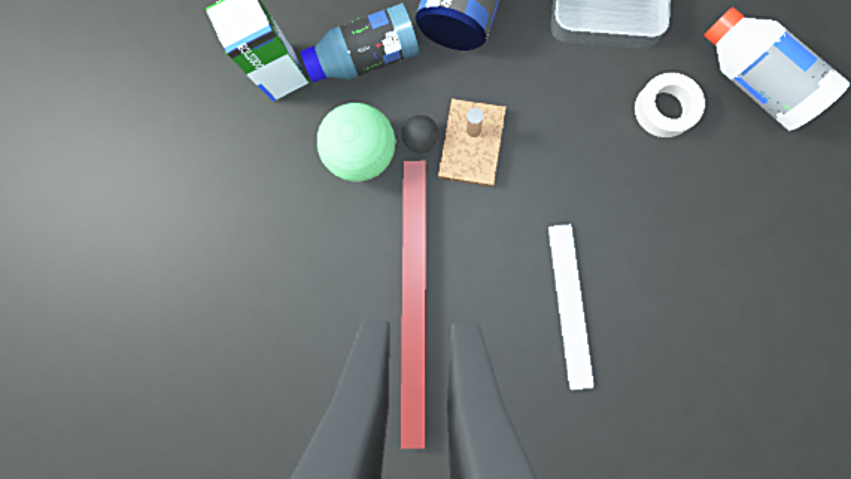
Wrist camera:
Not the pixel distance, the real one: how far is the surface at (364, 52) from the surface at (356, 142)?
Roughly 3.6 inches.
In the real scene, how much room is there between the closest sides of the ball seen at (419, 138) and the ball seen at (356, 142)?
Roughly 0.3 inches.
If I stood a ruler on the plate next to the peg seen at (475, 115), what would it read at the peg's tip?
Roughly 1.6 inches.
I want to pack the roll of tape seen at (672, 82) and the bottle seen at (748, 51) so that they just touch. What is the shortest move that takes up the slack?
Roughly 1.0 inches.
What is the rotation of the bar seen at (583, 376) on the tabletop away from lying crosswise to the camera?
Roughly 85°.
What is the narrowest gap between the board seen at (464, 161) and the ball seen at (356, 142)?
Roughly 1.7 inches.
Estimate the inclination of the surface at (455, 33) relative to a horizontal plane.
Roughly 90°.
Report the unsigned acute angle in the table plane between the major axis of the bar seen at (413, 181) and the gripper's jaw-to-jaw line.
Roughly 88°.
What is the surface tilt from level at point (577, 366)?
Roughly 1°.
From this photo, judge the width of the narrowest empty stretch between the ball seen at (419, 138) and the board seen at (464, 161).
Roughly 0.2 inches.
